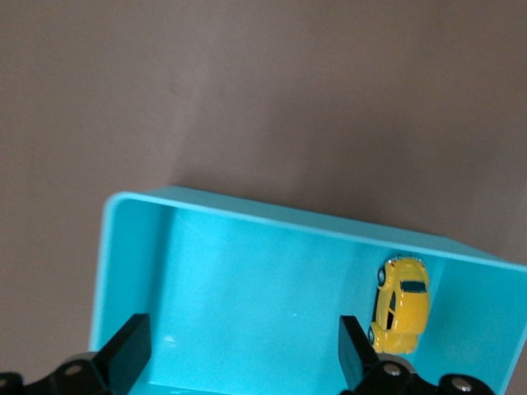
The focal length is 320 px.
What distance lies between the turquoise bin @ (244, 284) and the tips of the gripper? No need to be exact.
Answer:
roughly 168 mm
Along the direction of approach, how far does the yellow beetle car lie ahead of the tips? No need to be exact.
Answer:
roughly 132 mm
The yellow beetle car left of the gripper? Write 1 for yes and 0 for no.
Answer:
0
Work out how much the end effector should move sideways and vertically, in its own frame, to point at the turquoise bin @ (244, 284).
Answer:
left: 13 mm / down: 38 mm
